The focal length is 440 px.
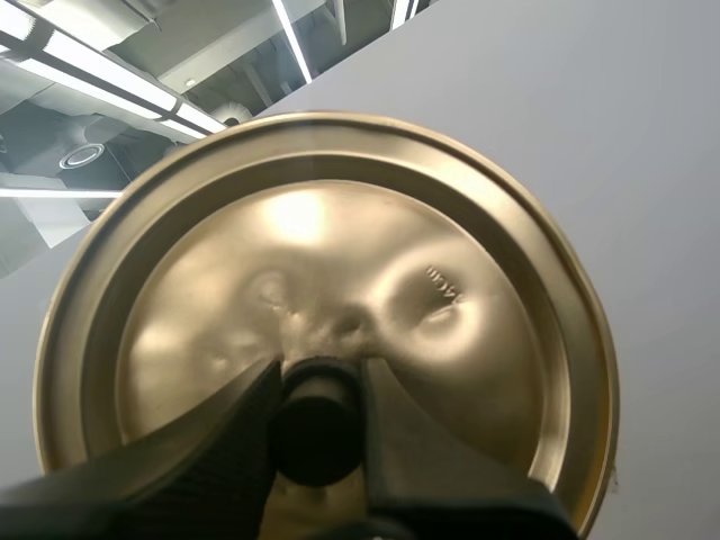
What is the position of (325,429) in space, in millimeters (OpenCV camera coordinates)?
(-10, 40, 108)

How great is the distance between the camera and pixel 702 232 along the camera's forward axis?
0.370 meters

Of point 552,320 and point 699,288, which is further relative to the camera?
point 699,288

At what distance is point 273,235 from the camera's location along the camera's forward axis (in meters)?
0.140

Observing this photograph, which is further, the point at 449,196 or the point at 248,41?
the point at 248,41

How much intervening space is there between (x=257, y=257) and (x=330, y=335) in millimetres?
34

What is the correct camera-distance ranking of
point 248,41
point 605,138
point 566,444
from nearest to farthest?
point 566,444
point 605,138
point 248,41

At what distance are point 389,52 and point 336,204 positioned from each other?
1.002 feet

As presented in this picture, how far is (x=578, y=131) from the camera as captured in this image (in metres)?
0.378

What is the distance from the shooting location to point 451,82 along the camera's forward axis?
387mm

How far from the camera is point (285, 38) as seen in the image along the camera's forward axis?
190.0cm

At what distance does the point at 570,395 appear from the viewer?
0.136m

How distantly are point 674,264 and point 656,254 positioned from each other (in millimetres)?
18

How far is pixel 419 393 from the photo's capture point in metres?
0.137

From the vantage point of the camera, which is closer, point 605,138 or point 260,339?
point 260,339

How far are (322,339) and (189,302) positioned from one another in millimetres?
44

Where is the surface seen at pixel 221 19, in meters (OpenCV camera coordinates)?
(-0.598, -1.011, 1.766)

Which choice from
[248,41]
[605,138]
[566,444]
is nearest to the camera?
[566,444]

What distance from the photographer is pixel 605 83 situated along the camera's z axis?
378mm

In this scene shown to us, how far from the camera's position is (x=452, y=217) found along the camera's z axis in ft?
0.458

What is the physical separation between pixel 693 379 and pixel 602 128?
239 millimetres

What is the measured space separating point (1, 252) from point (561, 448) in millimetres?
1984

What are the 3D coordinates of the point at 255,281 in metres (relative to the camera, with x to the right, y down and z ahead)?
(-0.036, 0.005, 0.139)
